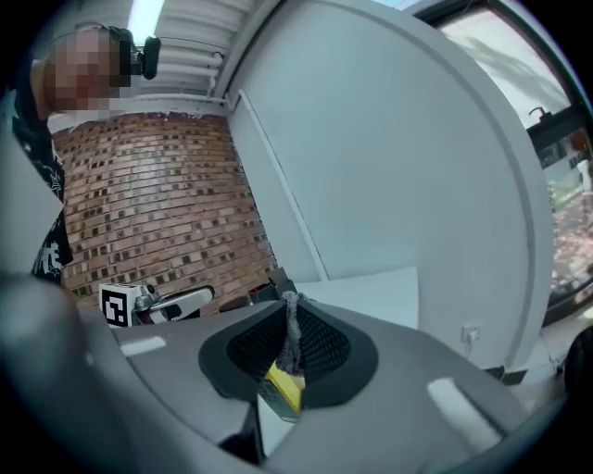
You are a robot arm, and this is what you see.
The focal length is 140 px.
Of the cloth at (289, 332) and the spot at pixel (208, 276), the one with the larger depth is the spot at pixel (208, 276).
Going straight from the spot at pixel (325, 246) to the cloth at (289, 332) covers 59 cm.
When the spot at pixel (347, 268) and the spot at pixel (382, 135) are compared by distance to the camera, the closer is the spot at pixel (382, 135).
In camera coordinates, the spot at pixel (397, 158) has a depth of 36 cm.
